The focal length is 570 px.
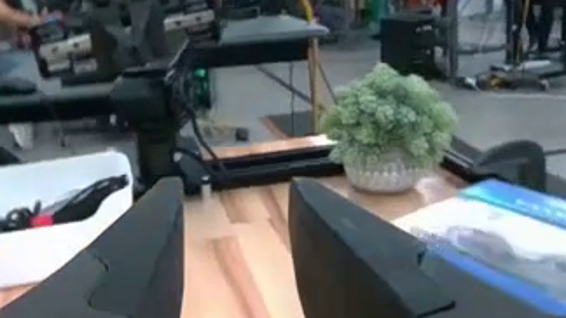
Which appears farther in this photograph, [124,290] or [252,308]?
[252,308]

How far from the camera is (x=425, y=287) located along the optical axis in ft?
0.228

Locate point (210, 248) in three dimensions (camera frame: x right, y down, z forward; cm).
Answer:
(-7.7, 9.2, 58.9)

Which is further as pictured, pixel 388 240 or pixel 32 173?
pixel 32 173

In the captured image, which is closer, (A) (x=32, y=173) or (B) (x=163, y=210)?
(B) (x=163, y=210)

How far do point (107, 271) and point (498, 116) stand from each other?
14.143ft

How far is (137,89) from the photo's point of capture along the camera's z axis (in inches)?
25.60

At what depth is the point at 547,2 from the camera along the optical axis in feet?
15.332

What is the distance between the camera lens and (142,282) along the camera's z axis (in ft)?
0.213

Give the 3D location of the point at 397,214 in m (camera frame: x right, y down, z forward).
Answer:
(0.120, 0.058, 0.651)

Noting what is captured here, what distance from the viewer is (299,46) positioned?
1173 mm

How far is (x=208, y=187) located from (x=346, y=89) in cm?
21.0

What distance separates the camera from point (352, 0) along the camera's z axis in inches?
222.11

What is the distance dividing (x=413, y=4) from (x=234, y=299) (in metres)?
5.372

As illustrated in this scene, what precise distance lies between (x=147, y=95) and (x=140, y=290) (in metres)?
0.612

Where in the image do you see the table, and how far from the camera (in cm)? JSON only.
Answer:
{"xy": [234, 245], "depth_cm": 59.2}

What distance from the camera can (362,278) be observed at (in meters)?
0.076

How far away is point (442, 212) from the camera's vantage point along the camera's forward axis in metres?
0.502
